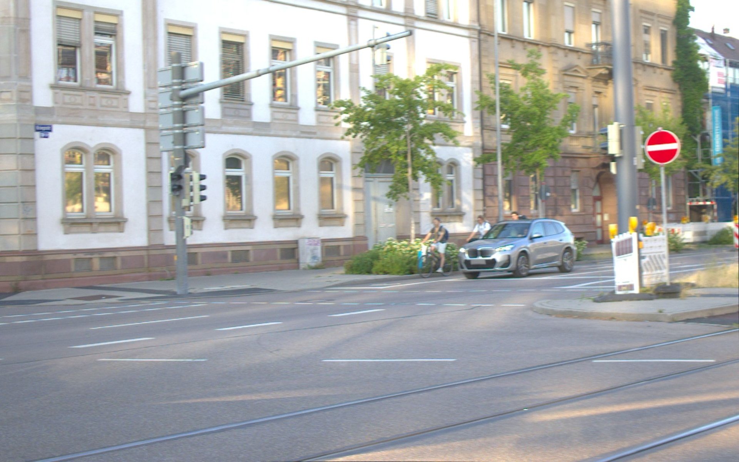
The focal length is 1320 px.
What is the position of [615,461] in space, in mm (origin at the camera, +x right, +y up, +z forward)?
(1520, -1432, 8077)

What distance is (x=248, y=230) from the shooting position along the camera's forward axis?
138 ft

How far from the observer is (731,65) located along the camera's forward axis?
70659 mm

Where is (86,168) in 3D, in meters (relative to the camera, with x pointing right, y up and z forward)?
(-7.79, 1.59, 36.59)

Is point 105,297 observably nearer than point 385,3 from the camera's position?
Yes

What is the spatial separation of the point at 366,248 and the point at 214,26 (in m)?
10.3

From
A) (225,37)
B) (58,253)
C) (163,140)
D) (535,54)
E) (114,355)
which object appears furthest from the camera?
(535,54)

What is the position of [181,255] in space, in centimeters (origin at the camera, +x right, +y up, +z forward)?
(-556, -85, 3946)

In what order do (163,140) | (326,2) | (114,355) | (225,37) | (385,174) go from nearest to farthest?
(114,355)
(163,140)
(225,37)
(326,2)
(385,174)

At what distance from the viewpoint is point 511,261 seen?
36.2 m

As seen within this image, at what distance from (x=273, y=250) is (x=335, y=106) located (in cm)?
611

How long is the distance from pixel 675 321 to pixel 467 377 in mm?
5958

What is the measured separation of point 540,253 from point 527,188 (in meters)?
19.5

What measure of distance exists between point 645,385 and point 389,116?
3166 centimetres

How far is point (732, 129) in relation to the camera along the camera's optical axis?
69642 millimetres

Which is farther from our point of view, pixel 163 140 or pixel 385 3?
pixel 385 3

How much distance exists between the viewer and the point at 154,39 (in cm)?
3860

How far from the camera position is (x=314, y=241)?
44239mm

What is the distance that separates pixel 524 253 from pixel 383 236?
42.3 ft

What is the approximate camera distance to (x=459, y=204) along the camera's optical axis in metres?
51.9

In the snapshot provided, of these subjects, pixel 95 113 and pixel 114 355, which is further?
pixel 95 113

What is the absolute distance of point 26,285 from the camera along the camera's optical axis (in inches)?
1368

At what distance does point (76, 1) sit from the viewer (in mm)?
36186
